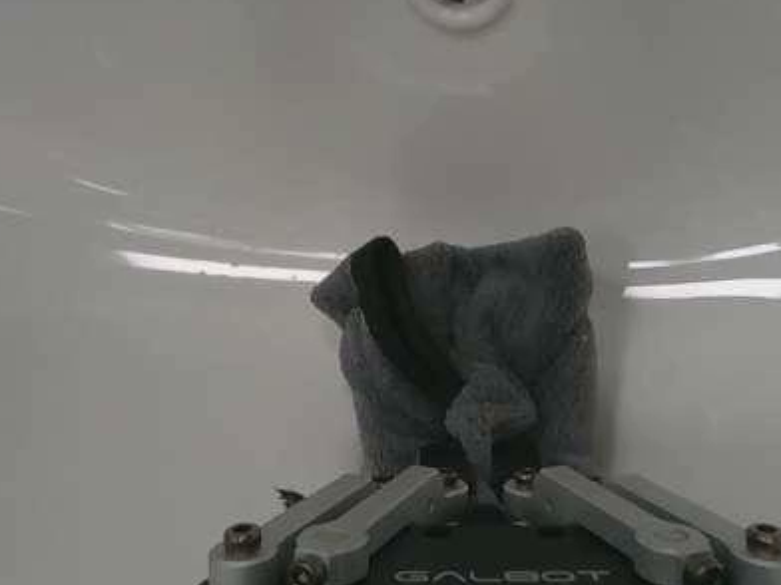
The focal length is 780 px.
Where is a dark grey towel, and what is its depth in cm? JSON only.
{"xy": [501, 309], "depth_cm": 20.7}
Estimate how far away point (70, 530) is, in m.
0.24
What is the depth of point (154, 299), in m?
0.27
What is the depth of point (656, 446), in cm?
21.2
